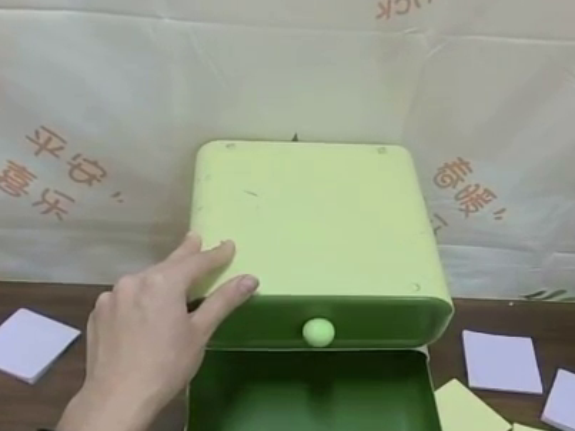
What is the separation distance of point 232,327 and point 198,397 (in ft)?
0.355

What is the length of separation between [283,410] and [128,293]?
0.204m

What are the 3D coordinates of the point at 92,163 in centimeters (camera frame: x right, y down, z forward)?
(-17.8, -5.3, 63.4)

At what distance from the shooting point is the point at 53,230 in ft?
2.270

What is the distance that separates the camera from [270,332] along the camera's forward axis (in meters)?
0.499

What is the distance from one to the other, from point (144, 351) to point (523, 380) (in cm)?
43.7

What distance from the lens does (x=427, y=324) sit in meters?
0.505

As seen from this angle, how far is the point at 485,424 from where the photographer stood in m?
0.634

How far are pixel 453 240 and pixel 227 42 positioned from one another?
0.338 m

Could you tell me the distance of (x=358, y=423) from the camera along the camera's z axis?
546 mm

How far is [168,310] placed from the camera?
1.384 ft

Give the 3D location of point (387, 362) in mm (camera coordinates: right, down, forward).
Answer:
(89, 146, 595)

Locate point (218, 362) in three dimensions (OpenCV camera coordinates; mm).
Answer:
(-60, 141, 582)

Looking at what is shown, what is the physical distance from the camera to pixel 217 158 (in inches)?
23.31

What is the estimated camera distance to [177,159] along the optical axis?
637 mm

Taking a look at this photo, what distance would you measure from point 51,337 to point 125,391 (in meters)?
0.329

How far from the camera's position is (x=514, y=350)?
71.0 centimetres
